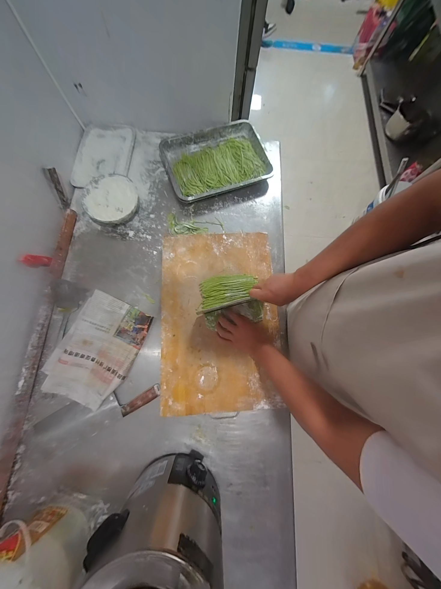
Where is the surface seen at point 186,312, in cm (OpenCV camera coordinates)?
(-10.8, 5.7, 62.3)

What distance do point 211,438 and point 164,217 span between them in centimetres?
73.7

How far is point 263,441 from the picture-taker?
0.571 meters

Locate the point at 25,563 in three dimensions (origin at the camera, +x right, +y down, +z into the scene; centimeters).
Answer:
(-36.4, 50.3, 36.9)

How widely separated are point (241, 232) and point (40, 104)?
83.7 cm

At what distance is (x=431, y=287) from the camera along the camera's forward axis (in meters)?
0.227

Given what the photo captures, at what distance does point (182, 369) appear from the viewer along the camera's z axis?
22.99 inches

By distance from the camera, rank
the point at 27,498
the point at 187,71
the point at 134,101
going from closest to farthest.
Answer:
1. the point at 27,498
2. the point at 187,71
3. the point at 134,101

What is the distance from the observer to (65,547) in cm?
42.8

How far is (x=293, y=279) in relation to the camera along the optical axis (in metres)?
0.479

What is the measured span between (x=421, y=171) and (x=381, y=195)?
310mm

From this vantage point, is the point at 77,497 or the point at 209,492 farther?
the point at 77,497

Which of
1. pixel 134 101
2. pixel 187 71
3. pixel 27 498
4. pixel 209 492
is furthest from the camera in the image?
pixel 134 101

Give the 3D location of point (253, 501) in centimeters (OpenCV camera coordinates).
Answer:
(9.1, 56.2, 53.5)

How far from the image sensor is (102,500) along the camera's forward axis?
524 mm

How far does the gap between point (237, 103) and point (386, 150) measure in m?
1.554

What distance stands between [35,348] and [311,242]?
5.720 feet

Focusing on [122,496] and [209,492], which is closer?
[209,492]

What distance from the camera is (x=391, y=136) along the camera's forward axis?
63.21 inches

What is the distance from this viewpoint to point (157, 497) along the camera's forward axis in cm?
46.5

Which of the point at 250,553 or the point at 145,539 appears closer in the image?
the point at 145,539

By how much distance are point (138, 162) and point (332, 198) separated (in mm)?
1658

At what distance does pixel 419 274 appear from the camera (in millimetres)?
244
